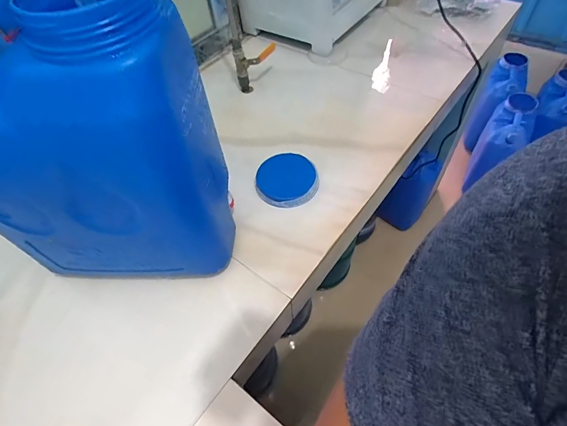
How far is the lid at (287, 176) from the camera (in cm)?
66.6
